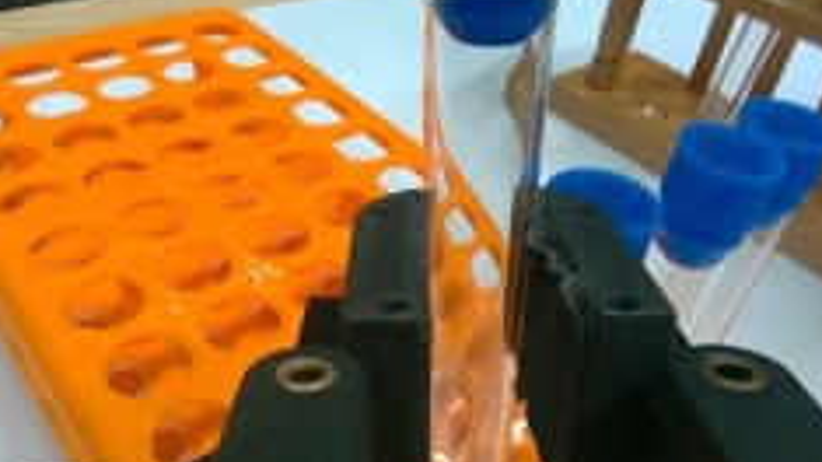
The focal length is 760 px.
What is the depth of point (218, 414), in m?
0.156
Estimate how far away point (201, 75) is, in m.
0.266
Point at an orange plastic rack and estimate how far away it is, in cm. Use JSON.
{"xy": [152, 166], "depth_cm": 21.5}
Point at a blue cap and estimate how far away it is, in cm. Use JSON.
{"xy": [725, 169], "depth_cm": 11.0}
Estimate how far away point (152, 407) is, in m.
0.152
